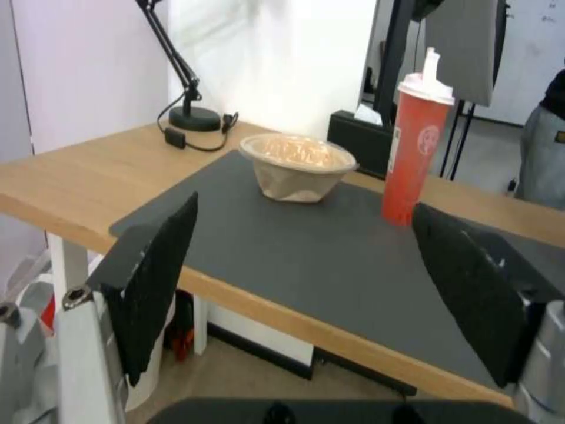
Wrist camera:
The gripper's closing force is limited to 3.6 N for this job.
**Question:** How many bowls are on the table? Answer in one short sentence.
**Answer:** There is one bowl on the table.

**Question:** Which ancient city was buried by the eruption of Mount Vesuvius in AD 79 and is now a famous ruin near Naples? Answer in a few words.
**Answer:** Pompeii

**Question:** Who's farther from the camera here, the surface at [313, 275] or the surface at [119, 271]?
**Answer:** The surface at [313, 275]

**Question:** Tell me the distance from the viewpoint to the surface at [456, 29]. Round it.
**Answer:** 1.70 m

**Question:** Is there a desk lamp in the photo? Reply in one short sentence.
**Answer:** Yes, there is a desk lamp in the photo.

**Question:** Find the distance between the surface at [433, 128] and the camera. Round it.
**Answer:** 0.45 m

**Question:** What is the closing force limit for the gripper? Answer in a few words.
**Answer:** 3.6 N

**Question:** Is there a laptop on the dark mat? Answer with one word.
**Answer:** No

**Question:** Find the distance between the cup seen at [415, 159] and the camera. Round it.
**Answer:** 0.47 m

